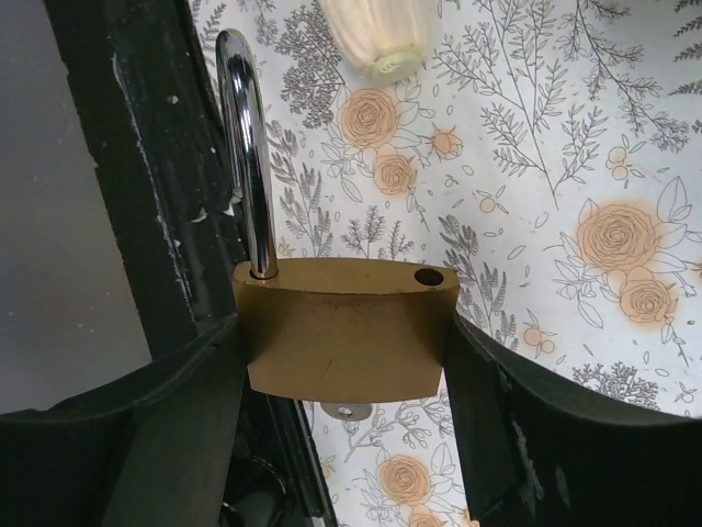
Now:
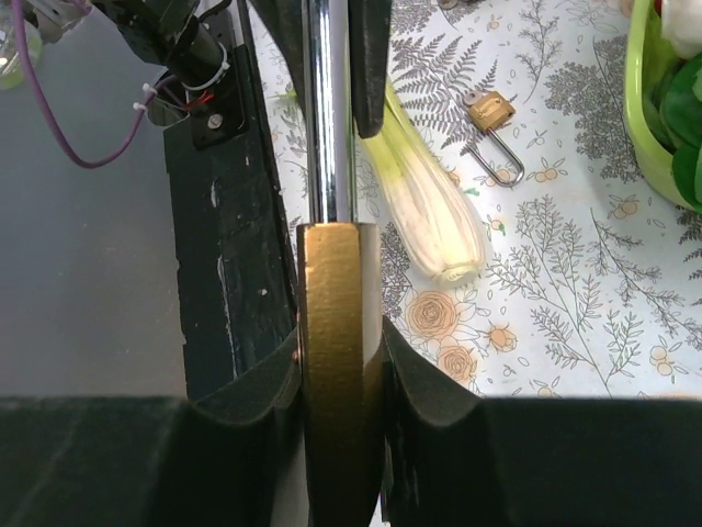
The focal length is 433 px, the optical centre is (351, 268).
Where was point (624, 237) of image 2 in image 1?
[608, 6]
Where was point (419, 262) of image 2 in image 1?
[346, 50]
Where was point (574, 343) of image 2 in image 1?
[526, 146]
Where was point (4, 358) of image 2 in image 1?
out of view
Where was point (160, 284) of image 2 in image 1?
[52, 97]
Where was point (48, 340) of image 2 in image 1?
out of view
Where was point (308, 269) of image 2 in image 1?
moved
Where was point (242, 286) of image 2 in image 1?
[149, 93]
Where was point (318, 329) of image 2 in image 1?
moved
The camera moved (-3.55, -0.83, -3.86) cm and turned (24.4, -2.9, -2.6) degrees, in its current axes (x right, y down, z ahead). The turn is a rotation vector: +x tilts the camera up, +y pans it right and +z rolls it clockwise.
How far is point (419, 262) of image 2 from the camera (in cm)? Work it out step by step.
In image 1: (346, 50)
Lens distortion: small
Corrected for the turn = (346, 50) rotated by (-24.4, 2.9, 2.6) degrees = (373, 251)
Shift in x = 373 − 419 = -46 px
Pixels from centre = 373 − 351 = 22 px
Depth = (focal length × move right − pixels from centre × move ahead) / shift = (433 × (-3.55) − 22 × (-3.86)) / (-46) = (-1537.15 − (-84.92)) / (-46) = -1452.23 / (-46) = 31.6 cm
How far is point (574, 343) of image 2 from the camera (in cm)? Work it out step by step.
In image 1: (526, 146)
Lens distortion: small
Corrected for the turn = (526, 146) rotated by (-24.4, 2.9, 2.6) degrees = (549, 342)
Shift in x = 549 − 574 = -25 px
Pixels from centre = 549 − 351 = 198 px
Depth = (focal length × move right − pixels from centre × move ahead) / shift = (433 × (-3.55) − 198 × (-3.86)) / (-25) = (-1537.15 − (-764.28)) / (-25) = -772.87 / (-25) = 30.9 cm
